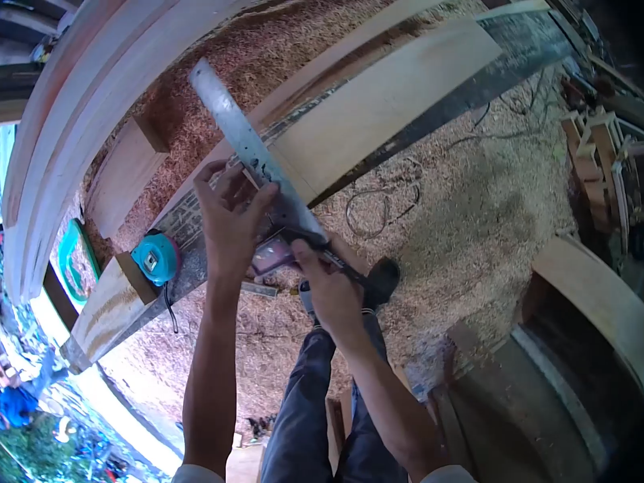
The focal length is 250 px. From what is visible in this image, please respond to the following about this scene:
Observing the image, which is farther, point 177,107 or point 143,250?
point 177,107

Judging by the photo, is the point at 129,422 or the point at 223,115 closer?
the point at 223,115

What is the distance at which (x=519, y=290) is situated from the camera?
0.861 m

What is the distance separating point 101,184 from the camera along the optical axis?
633 mm

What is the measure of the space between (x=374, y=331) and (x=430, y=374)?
1.641 ft

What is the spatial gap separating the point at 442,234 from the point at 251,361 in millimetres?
1033

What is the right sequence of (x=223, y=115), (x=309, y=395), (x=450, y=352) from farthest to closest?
(x=450, y=352) → (x=309, y=395) → (x=223, y=115)

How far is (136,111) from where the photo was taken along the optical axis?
0.713 m

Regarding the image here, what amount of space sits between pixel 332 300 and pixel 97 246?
117.0cm

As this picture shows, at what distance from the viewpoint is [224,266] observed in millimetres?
237

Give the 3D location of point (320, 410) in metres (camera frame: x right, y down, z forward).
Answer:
(0.005, 0.427, 0.522)

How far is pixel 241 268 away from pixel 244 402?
129.6 centimetres

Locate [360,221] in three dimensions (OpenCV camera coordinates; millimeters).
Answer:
(141, -72, 900)

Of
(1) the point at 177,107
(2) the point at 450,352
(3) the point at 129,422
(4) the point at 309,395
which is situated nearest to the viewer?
(4) the point at 309,395

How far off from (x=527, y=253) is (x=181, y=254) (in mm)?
1228

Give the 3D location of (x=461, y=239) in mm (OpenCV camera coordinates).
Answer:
(552, -7, 867)

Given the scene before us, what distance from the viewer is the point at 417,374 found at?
96.7 centimetres

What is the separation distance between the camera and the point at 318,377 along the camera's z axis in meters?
0.617

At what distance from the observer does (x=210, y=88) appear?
0.254 meters

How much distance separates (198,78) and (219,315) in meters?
0.308

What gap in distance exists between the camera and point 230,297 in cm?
24.9

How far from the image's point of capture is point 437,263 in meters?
0.896
